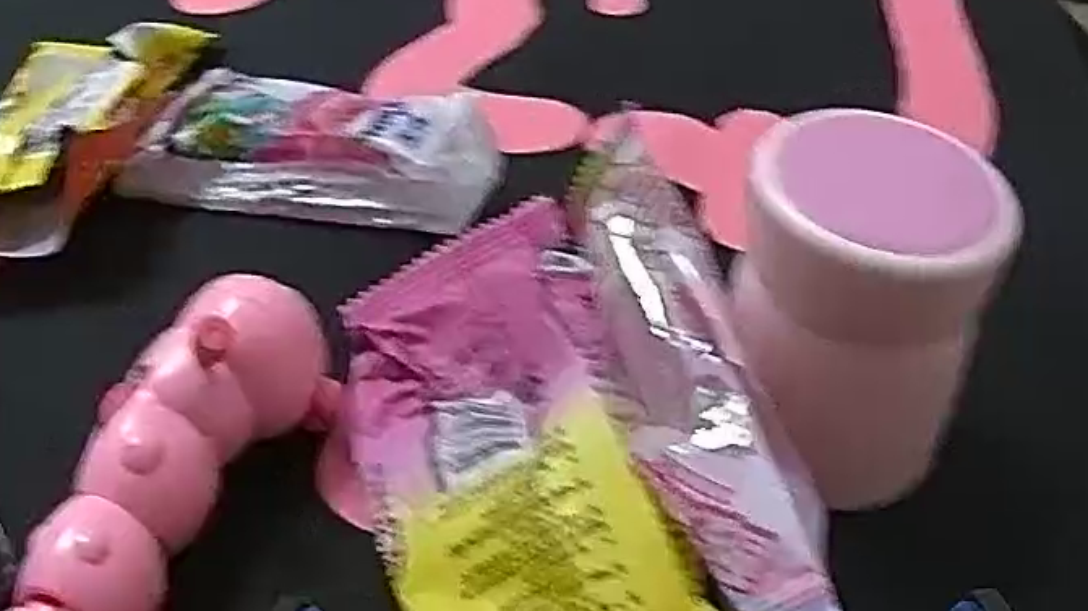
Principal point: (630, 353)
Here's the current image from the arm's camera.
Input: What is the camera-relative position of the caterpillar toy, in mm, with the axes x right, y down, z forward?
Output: [-94, 31, 157]
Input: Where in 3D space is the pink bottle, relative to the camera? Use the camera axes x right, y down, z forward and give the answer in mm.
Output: [38, -11, 167]
